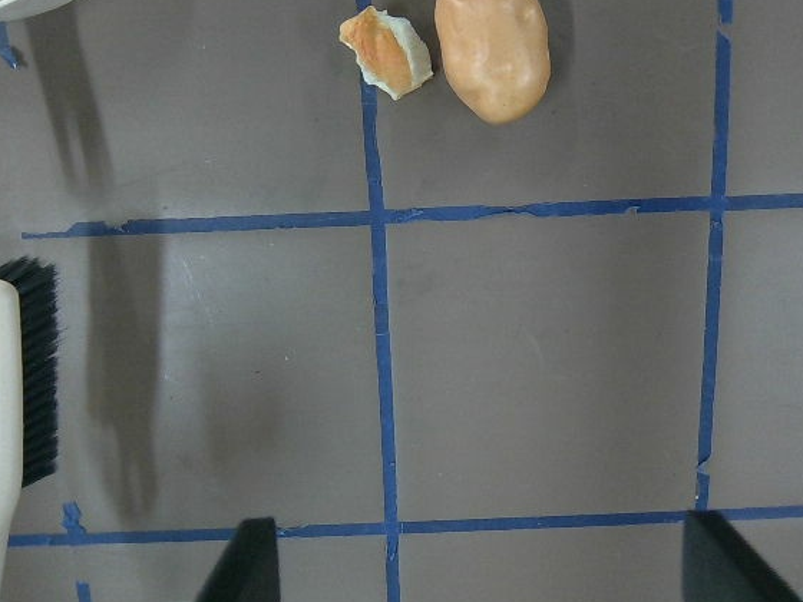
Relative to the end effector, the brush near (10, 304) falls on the left.
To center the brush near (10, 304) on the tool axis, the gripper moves 26.3 cm to the left and 2.2 cm up.
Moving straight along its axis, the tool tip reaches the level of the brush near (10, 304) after 24.4 cm.
